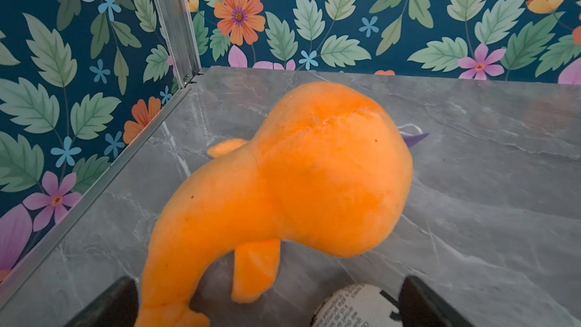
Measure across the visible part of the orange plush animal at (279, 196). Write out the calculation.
Actual size ≈ 18.8 cm
Opposite edges: (144, 268), (400, 134)
Size in pixels = √((400 − 144)² + (268 − 134)²) = 289 px
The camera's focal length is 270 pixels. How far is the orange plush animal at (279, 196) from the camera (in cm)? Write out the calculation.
Depth = focal length × actual size ÷ size in pixels = 270 × 18.8 ÷ 289 = 17.6 cm
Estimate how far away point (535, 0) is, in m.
0.354
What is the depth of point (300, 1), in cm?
41.8
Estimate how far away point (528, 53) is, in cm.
38.8
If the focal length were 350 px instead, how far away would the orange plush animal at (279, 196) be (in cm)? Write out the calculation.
Depth = focal length × actual size ÷ size in pixels = 350 × 18.8 ÷ 289 = 22.8 cm
